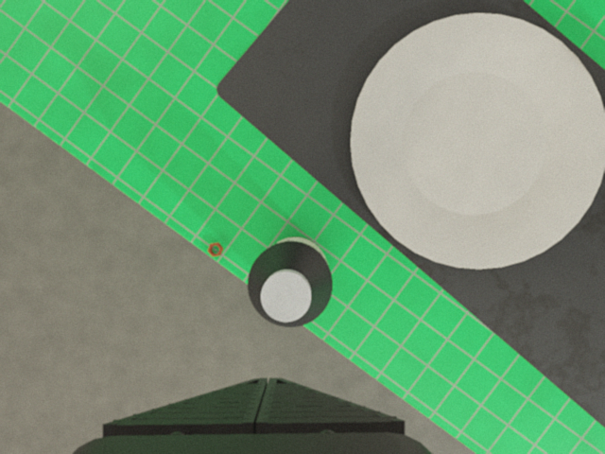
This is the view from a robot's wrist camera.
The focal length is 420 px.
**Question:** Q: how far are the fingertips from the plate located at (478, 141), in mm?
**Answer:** 346 millimetres

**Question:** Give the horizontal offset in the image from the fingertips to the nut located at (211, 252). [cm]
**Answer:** Left by 7.3 centimetres

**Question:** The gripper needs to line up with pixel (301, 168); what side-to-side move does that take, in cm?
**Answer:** Right by 1.5 centimetres

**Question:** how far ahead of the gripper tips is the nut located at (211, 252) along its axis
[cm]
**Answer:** 26.4 centimetres

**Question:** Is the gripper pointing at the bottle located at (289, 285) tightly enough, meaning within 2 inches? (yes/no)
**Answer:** Yes

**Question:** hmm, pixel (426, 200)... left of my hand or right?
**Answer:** Right

